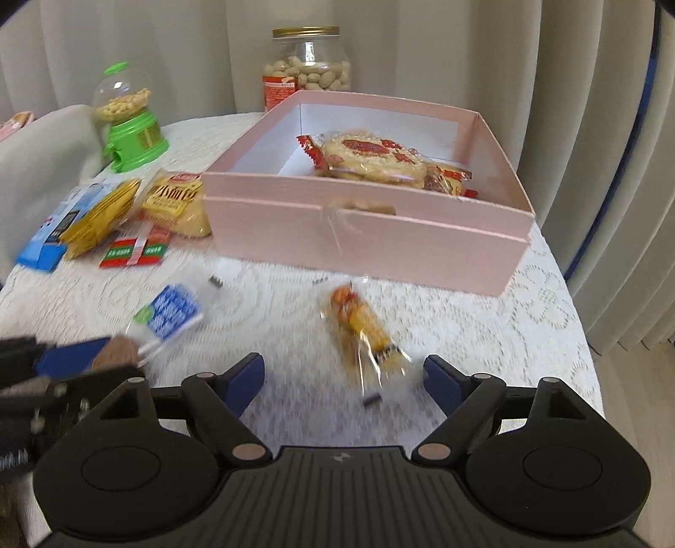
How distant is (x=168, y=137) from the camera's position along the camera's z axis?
0.399 m

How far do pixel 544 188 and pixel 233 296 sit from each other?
483 millimetres

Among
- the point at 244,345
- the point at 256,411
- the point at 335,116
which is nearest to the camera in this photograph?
the point at 256,411

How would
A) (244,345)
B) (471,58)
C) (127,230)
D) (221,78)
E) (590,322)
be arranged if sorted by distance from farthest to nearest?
(590,322) > (221,78) > (471,58) > (127,230) > (244,345)

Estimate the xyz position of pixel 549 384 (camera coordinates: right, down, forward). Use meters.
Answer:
(0.063, 0.031, 0.076)

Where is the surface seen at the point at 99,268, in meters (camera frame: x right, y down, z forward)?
(-0.209, -0.012, 0.214)

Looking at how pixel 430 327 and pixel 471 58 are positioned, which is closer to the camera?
pixel 430 327

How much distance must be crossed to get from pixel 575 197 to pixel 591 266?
0.159 m

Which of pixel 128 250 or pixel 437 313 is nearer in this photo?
pixel 437 313

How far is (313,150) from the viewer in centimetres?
23.2

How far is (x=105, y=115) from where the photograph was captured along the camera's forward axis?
0.913 feet

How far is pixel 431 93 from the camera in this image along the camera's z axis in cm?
41.2

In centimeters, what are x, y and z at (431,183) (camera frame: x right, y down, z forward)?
(6.7, -7.2, 21.5)

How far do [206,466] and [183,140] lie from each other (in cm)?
46.3

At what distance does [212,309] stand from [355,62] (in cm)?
40.7

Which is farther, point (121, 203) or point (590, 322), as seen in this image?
point (590, 322)

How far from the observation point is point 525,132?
1.212ft

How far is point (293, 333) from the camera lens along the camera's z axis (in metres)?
0.179

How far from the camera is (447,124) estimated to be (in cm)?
30.0

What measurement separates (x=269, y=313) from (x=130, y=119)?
1.152 ft

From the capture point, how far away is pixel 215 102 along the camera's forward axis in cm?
46.1

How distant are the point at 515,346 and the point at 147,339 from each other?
0.746 ft

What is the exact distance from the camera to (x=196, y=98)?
0.442 meters
